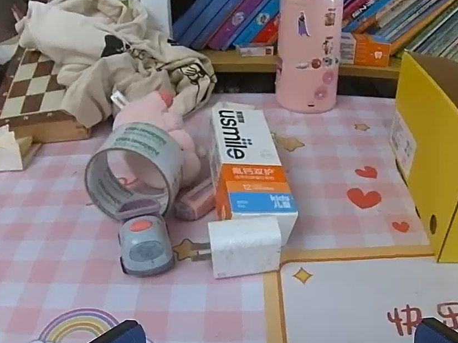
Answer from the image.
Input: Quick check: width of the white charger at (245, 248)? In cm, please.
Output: 5.2 centimeters
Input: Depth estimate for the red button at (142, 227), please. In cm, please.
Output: 29.7 centimeters
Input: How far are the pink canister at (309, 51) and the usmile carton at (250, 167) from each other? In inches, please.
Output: 9.3 inches
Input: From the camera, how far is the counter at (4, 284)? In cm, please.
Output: 29.4 centimeters
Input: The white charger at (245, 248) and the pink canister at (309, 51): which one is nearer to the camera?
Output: the white charger
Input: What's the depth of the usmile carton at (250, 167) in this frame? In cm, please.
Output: 34.3 centimeters
